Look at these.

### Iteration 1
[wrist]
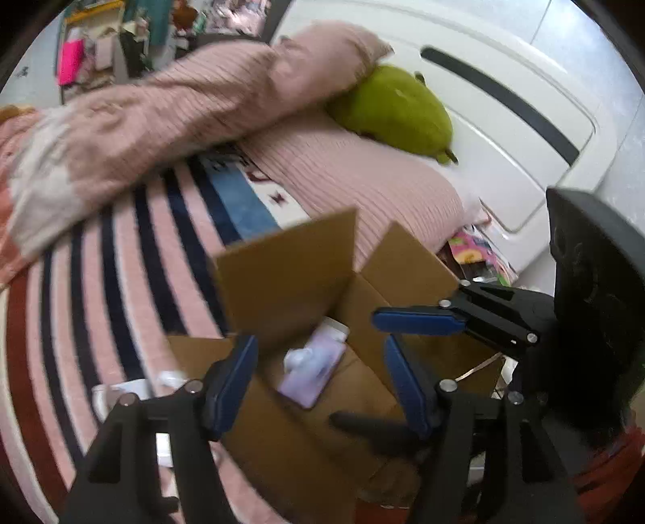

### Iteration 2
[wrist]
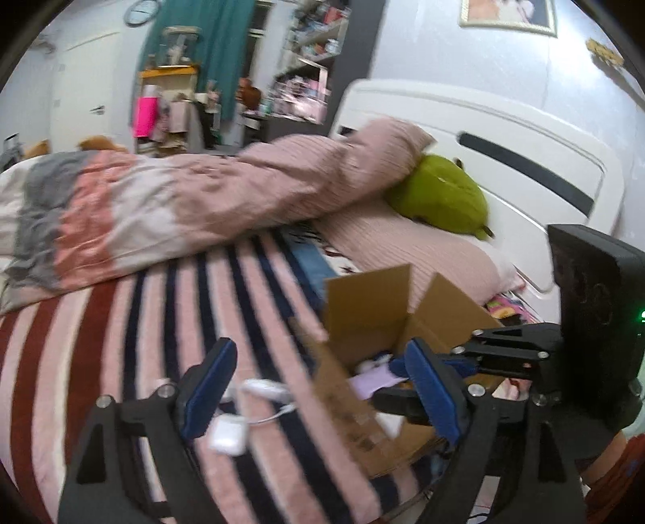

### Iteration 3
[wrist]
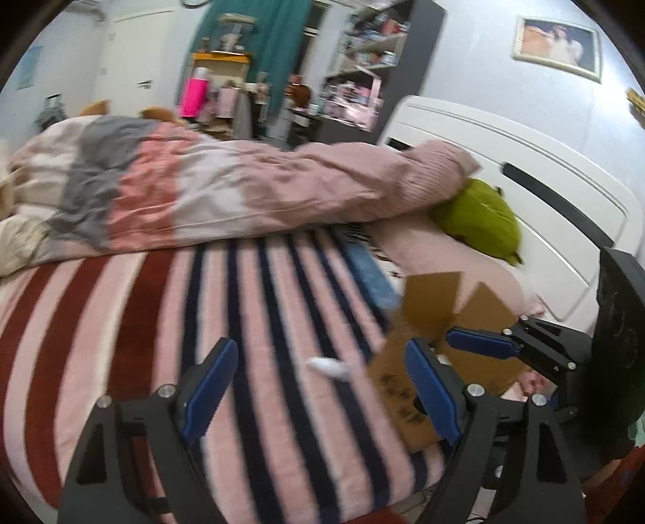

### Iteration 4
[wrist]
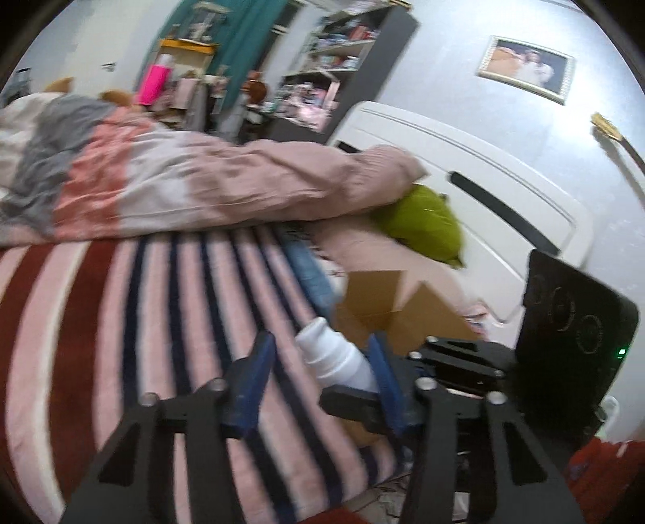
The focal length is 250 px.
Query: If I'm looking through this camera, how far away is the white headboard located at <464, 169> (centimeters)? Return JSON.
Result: {"value_cm": 80.4}
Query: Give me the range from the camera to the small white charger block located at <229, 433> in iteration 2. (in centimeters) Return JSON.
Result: {"value_cm": 22.8}
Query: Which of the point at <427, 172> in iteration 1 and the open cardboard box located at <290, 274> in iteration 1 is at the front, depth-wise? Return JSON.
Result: {"value": "open cardboard box located at <290, 274> in iteration 1"}
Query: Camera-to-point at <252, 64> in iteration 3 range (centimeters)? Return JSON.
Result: {"value_cm": 186.7}
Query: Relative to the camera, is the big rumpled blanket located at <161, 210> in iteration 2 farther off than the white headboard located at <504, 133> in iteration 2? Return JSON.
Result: {"value": false}
